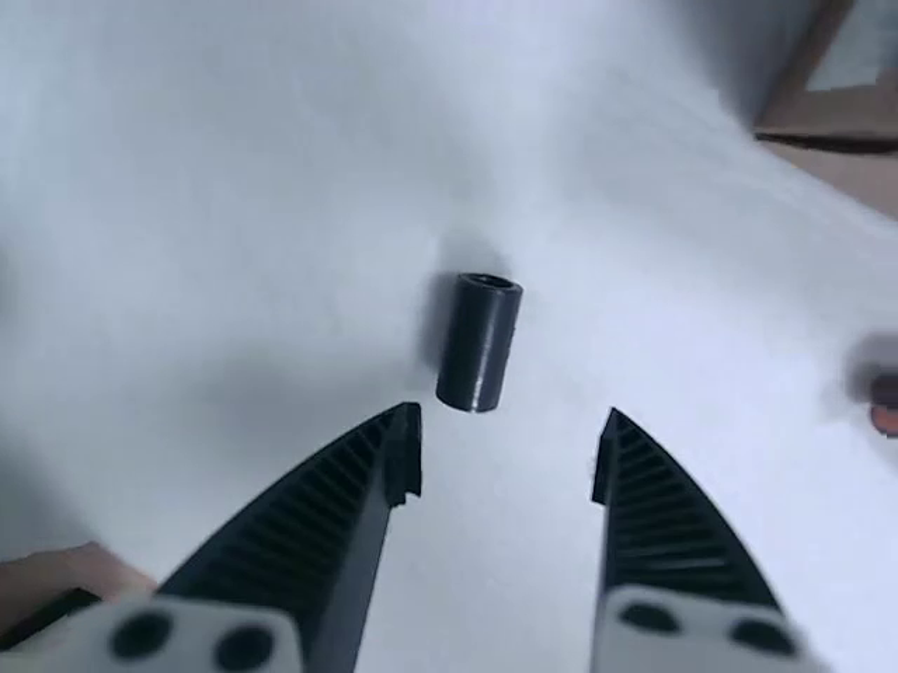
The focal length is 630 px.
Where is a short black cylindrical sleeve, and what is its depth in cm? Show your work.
Location: (479, 342)
Edges: (463, 411), (491, 275)
Apparent size = √((491 − 463)² + (411 − 275)²) = 139 px
True size ≈ 3.6 cm
Distance from the camera = focal length × true size ÷ apparent size = 630 × 3.6 ÷ 139 = 16.3 cm
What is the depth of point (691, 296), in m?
0.167
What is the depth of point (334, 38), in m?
0.155
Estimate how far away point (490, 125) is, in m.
0.158
